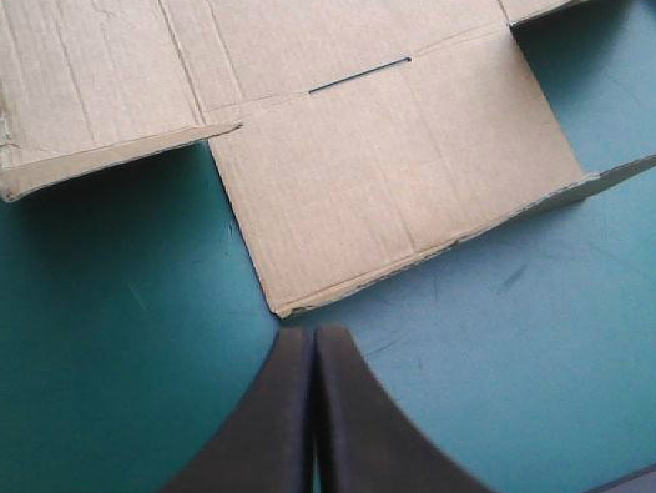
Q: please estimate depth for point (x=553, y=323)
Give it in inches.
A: About 11.9 in.
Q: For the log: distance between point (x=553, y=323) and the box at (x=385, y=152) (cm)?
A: About 11.5 cm.
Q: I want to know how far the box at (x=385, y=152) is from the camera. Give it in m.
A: About 0.313 m.
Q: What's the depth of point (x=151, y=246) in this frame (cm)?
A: About 29.1 cm.
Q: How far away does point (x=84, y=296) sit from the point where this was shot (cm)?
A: About 28.4 cm.
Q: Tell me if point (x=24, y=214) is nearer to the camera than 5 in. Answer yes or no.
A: No.
